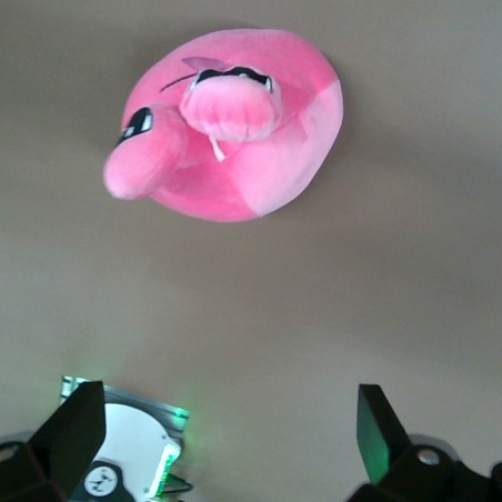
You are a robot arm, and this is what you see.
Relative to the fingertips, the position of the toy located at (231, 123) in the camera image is higher.
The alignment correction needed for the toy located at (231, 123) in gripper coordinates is 6 millimetres left and 111 millimetres up.
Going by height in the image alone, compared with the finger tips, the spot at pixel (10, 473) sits lower.
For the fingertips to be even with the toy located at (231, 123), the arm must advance 76 millimetres.
